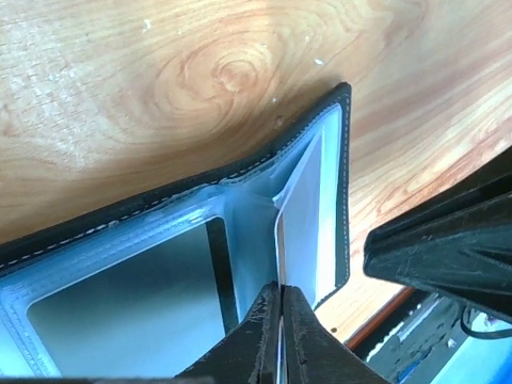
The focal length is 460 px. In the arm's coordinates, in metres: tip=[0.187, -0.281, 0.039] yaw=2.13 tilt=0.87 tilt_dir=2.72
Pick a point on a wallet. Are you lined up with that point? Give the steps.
Wallet: pixel (102, 299)
Going straight down, the gripper lands at: (241, 271)
Offset right in the image ≈ -0.048 m
Offset up in the image ≈ 0.009 m, ignoring height (the point only appears below the landing spot because of the viewpoint)
Image right, in the arm's axes = (cos(yaw), sin(yaw)) = (cos(2.13), sin(2.13)) = (-0.531, 0.848)
Image up, in the arm's axes = (-sin(yaw), cos(yaw)) = (-0.848, -0.531)
Move = offset right × image right + offset up × image up = -0.048 × (-0.531, 0.848) + 0.009 × (-0.848, -0.531) = (0.018, -0.045) m
Goal = tip + move = (0.187, -0.281) + (0.018, -0.045) = (0.205, -0.326) m
Length of the move = √(0.018² + (-0.045)²) = 0.048 m
Lined up (within 0.02 m)? 0.048 ≥ 0.02, so no
